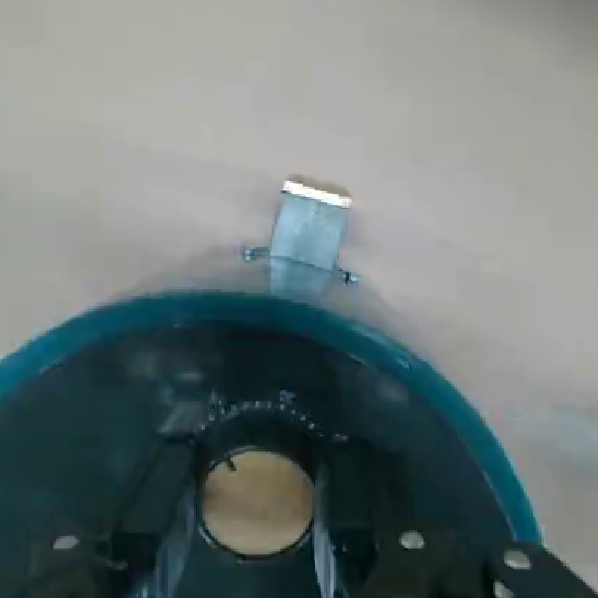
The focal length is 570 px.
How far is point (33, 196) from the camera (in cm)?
42.5
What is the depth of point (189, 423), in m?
0.170
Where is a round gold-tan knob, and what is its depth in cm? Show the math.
Location: (255, 498)
Opposite edges: (217, 542), (297, 462)
Apparent size = sqrt((297 - 217)^2 + (542 - 462)^2) = 113 px
Real size: about 3.1 cm
Distance from the camera = focal length * real size / apparent size = 570 * 3.1 / 113 = 15.6 cm
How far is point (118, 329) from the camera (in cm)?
16.8
